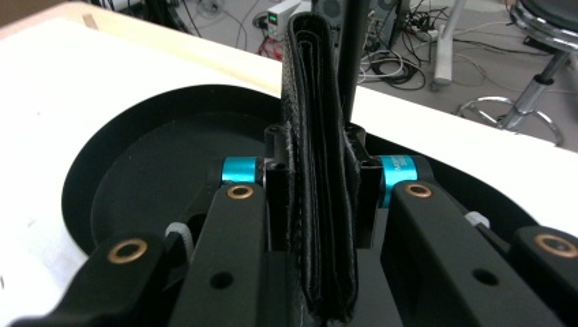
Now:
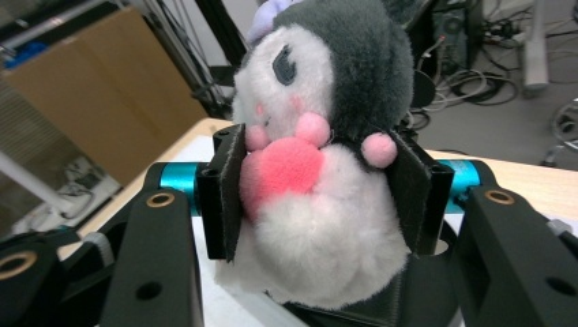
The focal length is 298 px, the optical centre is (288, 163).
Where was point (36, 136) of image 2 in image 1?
out of view
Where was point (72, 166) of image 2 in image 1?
out of view
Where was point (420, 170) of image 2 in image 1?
on the gripper
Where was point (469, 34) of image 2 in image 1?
[398, 15]
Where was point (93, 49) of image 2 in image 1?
out of view
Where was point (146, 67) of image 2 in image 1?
out of view
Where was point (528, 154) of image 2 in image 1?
hidden
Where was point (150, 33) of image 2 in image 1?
out of view
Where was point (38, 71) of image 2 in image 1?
out of view
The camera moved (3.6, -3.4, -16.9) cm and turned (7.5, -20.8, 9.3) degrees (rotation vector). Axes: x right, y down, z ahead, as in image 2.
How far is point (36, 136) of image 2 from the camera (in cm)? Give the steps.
Match in image 1: out of view, so can't triangulate
Estimated depth: about 167.2 cm
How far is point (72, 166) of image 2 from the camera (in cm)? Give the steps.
Match in image 1: out of view, so can't triangulate
Estimated depth: about 178.0 cm
